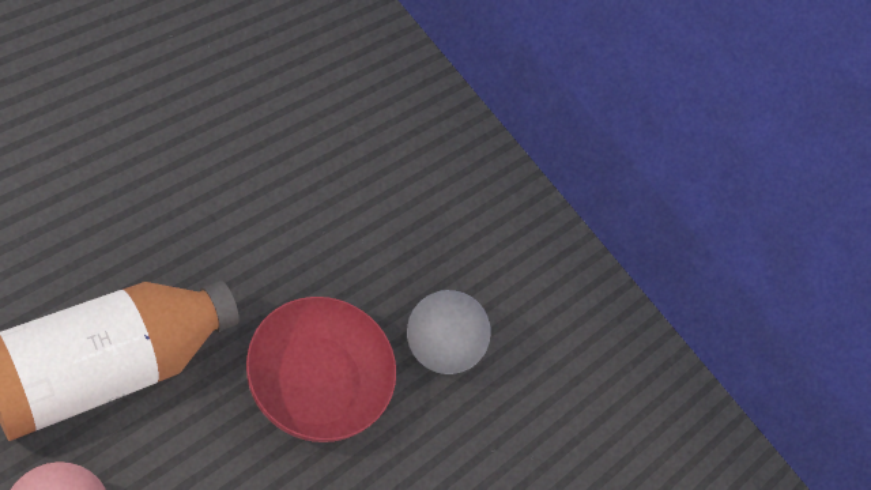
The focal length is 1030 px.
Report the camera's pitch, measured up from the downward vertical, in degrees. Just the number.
32
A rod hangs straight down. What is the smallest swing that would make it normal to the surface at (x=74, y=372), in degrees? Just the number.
31
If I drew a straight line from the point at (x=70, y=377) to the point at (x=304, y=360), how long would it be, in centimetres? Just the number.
16
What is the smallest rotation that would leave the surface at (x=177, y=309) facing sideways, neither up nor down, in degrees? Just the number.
59
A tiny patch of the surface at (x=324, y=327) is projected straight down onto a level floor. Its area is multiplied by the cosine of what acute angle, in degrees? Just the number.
38
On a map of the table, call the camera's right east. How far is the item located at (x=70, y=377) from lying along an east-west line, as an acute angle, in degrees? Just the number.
30
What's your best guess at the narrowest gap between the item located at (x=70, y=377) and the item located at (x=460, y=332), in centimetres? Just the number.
11
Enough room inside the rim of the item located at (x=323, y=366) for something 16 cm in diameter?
nope
